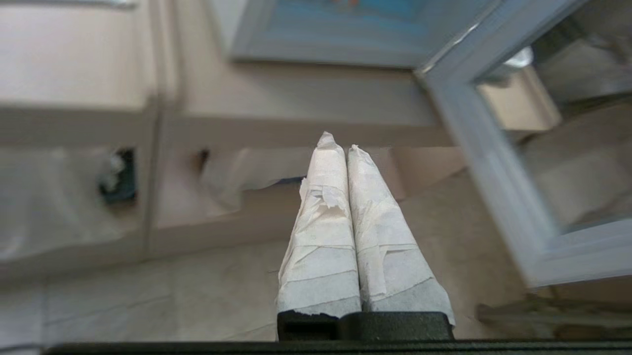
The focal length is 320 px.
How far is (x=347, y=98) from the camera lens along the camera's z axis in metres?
0.47

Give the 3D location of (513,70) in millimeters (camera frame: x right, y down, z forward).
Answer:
(449, -246, 732)

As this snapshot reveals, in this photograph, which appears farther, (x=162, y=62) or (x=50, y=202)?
(x=50, y=202)

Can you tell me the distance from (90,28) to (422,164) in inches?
38.29

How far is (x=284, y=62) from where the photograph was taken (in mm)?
439

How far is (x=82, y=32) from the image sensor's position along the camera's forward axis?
32.3 centimetres

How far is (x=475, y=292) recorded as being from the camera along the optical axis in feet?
5.90

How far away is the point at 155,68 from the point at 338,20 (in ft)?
0.83

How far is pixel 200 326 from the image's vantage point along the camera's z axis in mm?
1057

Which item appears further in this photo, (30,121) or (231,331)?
(231,331)

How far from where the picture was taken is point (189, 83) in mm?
359

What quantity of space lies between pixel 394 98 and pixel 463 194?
1744 mm

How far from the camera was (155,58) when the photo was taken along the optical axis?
319 millimetres

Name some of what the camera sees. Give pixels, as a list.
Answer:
- white-framed glass door (498, 172)

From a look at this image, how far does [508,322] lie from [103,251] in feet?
5.64

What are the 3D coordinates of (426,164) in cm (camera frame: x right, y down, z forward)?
(36.5, -4.1, 108.0)

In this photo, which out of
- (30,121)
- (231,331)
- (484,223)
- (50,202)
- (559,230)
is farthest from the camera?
(484,223)

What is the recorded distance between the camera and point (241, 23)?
340 millimetres
